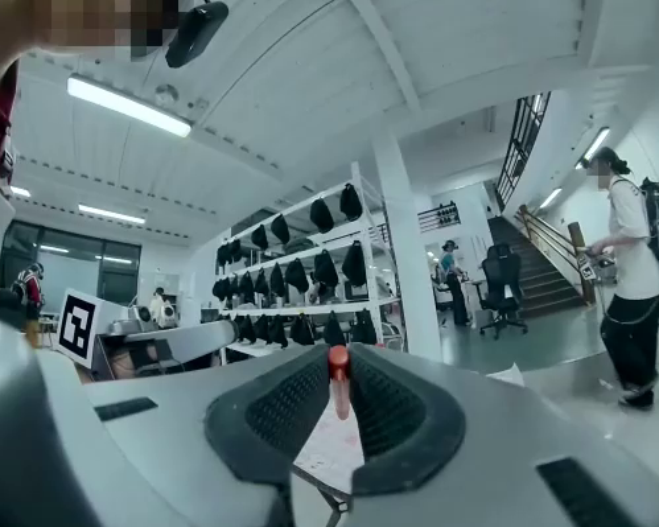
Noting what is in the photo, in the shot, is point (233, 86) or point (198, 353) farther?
point (233, 86)

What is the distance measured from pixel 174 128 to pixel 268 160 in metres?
1.309

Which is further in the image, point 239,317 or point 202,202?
point 202,202

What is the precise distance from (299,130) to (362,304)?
2026 mm

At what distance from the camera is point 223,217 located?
3846 mm

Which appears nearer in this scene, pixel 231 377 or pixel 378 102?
pixel 231 377

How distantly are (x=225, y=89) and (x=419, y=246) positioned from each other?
7.513 feet

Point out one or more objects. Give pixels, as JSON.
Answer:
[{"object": "marker", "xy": [338, 390]}]

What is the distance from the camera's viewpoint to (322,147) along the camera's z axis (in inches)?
89.89

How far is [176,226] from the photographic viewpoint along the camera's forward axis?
4.015 meters

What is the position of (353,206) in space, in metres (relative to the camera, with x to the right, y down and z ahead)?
(0.154, -0.370, 1.256)

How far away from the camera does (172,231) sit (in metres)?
4.243

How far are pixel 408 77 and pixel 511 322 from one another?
3.091 metres

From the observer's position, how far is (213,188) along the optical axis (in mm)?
2917

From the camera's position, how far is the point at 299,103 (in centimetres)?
163.6

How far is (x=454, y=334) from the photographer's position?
2657 mm

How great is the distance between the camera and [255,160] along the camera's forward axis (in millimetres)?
2360

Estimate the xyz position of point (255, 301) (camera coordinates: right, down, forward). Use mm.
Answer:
(-744, 391, 1950)
